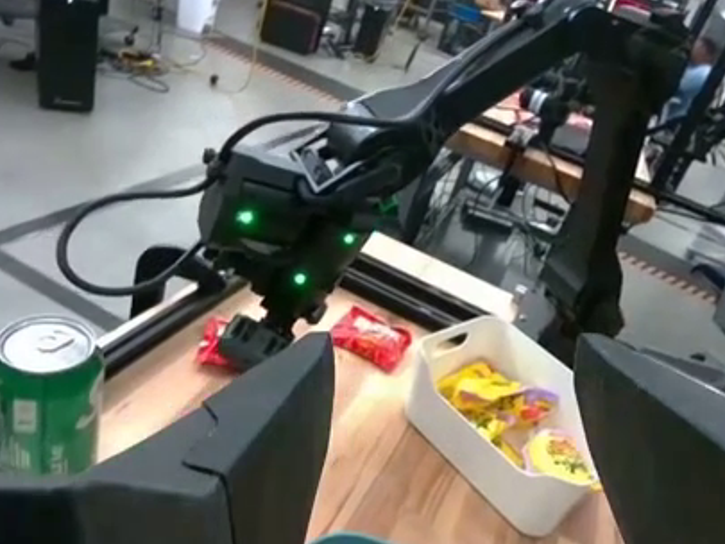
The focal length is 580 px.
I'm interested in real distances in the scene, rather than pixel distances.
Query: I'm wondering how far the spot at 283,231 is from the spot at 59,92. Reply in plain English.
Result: The Euclidean distance from the spot at 59,92 to the spot at 283,231 measures 322.2 centimetres.
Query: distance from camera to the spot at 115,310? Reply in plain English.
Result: The z-distance from the camera to the spot at 115,310 is 193.6 centimetres.
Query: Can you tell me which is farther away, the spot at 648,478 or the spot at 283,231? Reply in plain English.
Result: Of the spot at 648,478 and the spot at 283,231, the one with the larger depth is the spot at 283,231.
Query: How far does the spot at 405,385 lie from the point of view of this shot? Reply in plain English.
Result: The estimated depth of the spot at 405,385 from the camera is 61.9 centimetres.
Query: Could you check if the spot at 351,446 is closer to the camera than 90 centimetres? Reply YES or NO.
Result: YES.
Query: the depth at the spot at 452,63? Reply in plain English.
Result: From the lens, the spot at 452,63 is about 45.1 centimetres away.
